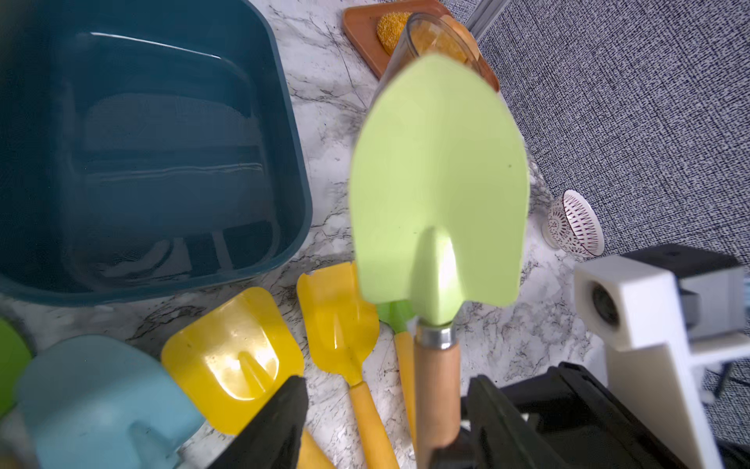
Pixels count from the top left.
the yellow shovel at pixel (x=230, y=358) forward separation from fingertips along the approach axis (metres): 0.066
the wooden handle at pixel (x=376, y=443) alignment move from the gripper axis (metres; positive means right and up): (-0.005, -0.140)
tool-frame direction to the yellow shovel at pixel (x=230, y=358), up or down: down
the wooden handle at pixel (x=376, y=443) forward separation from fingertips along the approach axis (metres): 0.054
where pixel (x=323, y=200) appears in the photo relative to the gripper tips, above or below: above
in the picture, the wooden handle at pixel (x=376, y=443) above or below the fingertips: below
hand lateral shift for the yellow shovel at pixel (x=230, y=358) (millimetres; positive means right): -107
